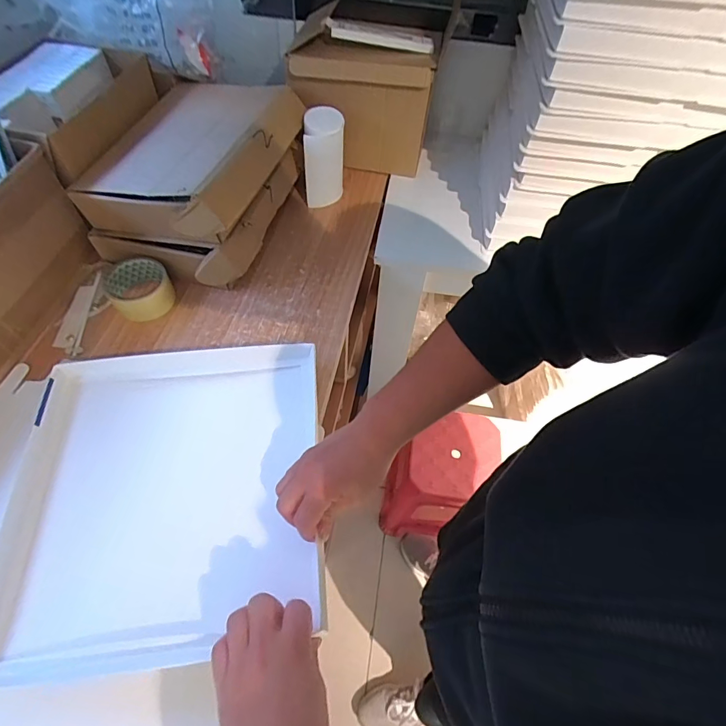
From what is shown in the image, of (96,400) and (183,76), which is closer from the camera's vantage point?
(96,400)

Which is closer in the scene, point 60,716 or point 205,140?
point 60,716

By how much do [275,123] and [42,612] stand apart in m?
0.66

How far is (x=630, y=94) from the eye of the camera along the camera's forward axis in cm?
52.2

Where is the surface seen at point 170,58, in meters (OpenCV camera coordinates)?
(-0.294, -0.465, 0.646)

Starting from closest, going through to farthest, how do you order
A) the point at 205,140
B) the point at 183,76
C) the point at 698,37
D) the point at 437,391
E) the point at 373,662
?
1. the point at 437,391
2. the point at 698,37
3. the point at 205,140
4. the point at 183,76
5. the point at 373,662

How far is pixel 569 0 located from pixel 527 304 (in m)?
0.41

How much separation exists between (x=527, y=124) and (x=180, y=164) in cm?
47.7

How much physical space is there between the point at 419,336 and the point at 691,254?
101.3cm

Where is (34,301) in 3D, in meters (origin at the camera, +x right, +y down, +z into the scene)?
(-0.425, -0.080, 0.547)

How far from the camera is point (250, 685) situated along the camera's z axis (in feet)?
0.93

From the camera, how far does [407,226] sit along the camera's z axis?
0.74m

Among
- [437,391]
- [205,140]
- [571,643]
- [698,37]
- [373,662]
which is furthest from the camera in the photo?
[373,662]

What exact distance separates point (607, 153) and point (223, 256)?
0.54 meters

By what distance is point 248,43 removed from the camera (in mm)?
777

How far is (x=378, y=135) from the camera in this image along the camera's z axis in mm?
785

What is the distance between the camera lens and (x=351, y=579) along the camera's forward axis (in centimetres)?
117.0

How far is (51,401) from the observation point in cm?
49.3

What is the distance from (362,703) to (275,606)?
35.82 inches

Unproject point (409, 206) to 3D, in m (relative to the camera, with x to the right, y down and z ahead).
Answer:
(0.085, -0.289, 0.779)

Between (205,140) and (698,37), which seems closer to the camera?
(698,37)

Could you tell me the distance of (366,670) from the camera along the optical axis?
1.06m

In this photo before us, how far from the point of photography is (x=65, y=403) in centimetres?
49.7
